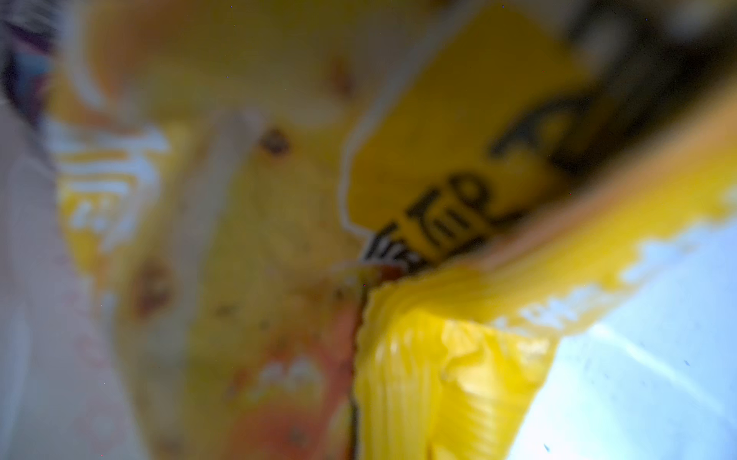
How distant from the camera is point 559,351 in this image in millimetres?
145

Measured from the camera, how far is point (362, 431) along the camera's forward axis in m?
0.07

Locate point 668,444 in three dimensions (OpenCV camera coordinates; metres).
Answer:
(0.142, 0.097, 0.122)

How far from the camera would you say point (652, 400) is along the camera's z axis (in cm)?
12.9

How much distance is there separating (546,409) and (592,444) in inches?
0.85

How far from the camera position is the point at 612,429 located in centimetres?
12.7

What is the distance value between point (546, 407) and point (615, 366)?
43 millimetres

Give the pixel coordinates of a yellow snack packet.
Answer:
(450,378)

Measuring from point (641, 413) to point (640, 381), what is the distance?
14mm

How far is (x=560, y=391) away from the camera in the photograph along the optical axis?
137 millimetres

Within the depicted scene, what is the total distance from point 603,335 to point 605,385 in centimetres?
2.3

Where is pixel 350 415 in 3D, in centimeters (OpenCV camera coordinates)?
(-0.4, 4.9, 7.1)

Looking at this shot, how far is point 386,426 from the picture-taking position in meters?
0.07

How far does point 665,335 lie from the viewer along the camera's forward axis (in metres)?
0.14

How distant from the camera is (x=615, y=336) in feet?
0.47
